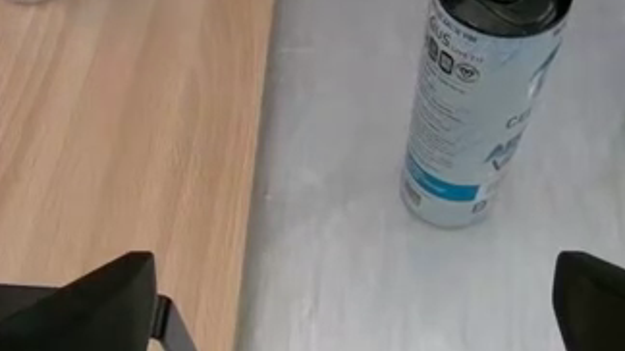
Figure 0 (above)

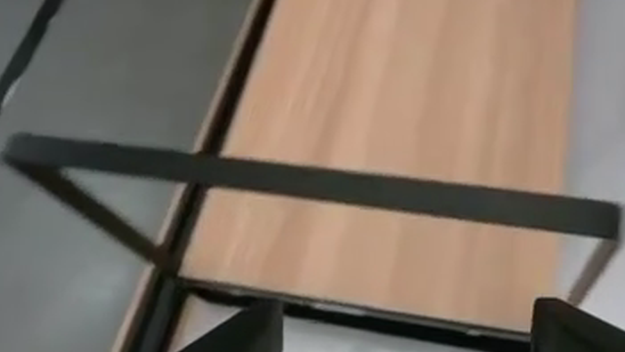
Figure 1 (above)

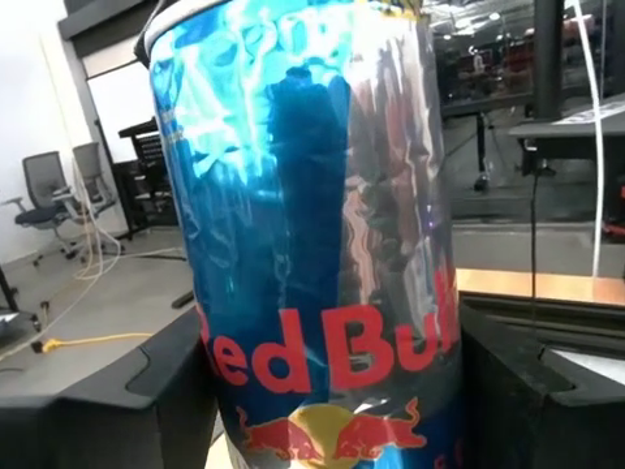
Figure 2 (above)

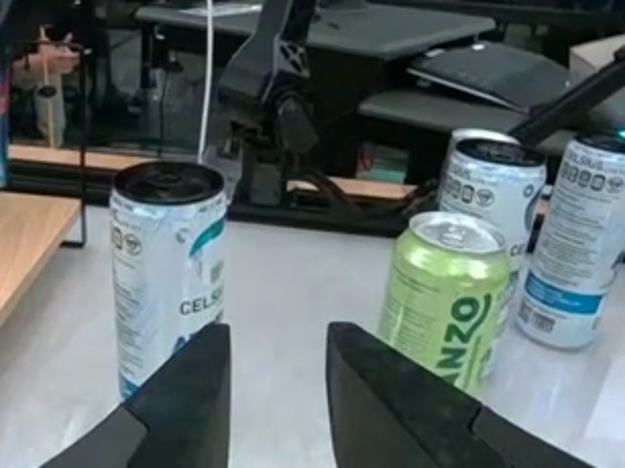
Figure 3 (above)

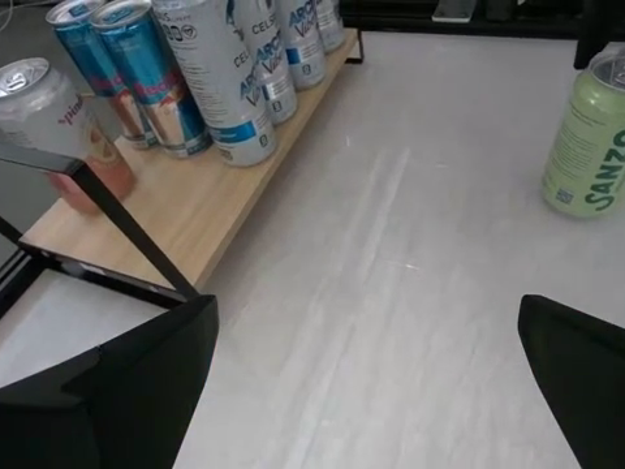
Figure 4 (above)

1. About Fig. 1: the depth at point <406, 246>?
11.5 inches
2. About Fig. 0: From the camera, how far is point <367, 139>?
15.9 inches
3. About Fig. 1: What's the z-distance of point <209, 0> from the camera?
69.4 inches
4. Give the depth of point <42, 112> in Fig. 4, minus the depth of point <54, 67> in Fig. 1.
-57.5 inches
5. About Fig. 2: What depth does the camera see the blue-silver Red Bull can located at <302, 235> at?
2.4 inches
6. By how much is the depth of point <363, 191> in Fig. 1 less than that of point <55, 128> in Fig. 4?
6.4 inches
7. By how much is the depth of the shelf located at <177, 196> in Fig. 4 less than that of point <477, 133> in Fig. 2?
126.8 inches
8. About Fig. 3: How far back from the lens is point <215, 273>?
12.6 inches
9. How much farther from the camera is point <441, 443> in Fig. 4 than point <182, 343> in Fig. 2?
7.5 inches
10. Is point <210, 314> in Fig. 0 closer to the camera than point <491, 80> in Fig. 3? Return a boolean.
true
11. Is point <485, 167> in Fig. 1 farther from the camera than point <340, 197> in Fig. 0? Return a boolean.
false
